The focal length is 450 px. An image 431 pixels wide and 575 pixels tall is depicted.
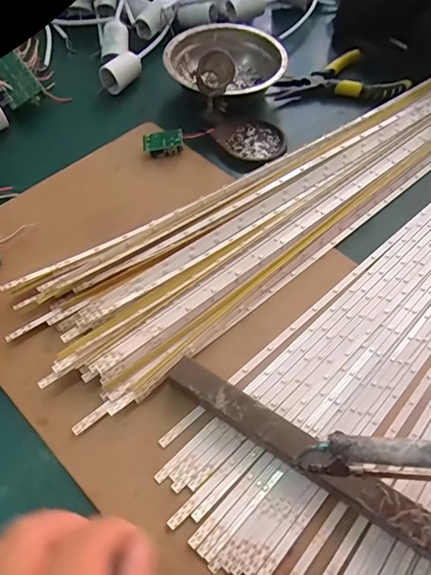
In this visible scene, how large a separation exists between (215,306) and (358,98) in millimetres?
307

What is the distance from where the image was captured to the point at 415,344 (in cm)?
33.0

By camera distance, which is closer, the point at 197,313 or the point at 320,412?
the point at 320,412

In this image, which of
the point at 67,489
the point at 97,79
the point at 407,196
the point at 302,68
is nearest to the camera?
the point at 67,489

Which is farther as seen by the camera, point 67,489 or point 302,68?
point 302,68

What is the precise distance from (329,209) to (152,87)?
249 mm

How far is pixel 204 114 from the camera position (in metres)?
0.451

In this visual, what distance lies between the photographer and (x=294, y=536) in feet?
0.857

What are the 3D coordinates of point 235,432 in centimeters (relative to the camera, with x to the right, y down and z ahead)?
(1.3, 9.5, 29.3)

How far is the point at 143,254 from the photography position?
1.186 feet

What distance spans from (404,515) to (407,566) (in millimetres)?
28

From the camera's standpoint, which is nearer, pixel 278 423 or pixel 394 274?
pixel 278 423

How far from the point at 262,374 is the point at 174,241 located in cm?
13.1

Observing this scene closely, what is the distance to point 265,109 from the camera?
48.8 centimetres

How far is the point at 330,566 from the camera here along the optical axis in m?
0.253

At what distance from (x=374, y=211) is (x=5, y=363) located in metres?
0.327

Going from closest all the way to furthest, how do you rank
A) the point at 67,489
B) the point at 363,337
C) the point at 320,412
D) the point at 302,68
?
the point at 67,489
the point at 320,412
the point at 363,337
the point at 302,68

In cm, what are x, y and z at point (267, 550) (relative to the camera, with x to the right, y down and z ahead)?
(3.0, 15.0, 25.7)

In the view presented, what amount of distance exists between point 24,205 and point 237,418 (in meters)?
0.264

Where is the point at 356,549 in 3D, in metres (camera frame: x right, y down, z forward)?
(0.081, 0.151, 0.258)

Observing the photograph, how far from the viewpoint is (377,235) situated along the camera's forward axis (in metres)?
0.401

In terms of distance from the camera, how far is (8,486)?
0.907 feet

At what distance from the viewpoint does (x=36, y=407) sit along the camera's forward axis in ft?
0.984
